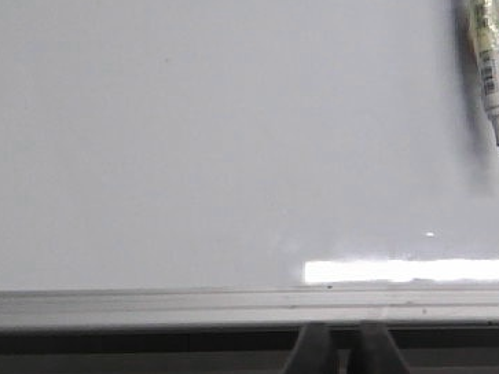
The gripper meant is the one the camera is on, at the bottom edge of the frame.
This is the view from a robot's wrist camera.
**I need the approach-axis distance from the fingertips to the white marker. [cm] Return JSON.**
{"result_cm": 26.0}

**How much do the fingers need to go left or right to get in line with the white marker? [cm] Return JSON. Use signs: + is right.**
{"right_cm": 7.8}

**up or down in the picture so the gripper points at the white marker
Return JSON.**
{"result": "up"}

